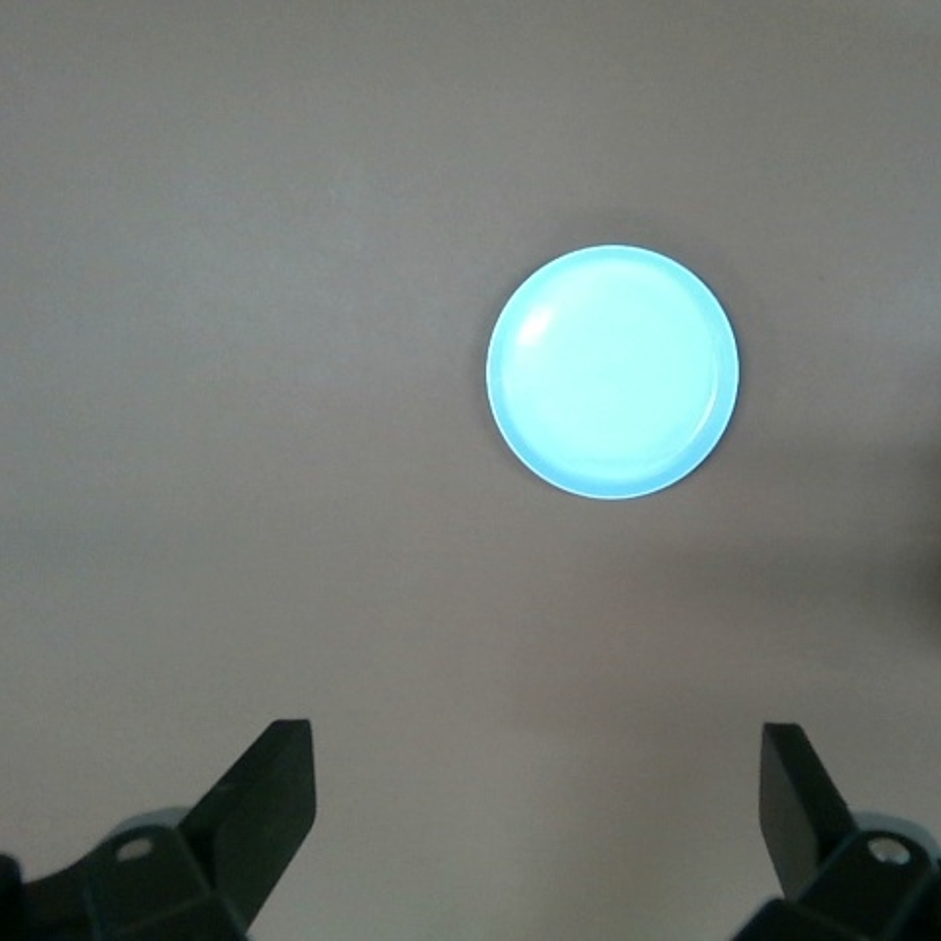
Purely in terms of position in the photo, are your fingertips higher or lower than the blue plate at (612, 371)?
lower
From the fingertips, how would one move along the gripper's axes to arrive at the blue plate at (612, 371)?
1.2 in right, then 4.2 in up, then 16.6 in forward
